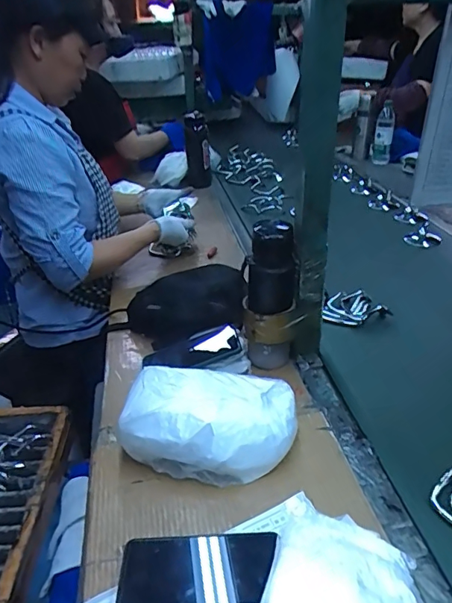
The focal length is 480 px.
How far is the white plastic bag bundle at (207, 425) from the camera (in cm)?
62.5
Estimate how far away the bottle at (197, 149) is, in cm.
160.6
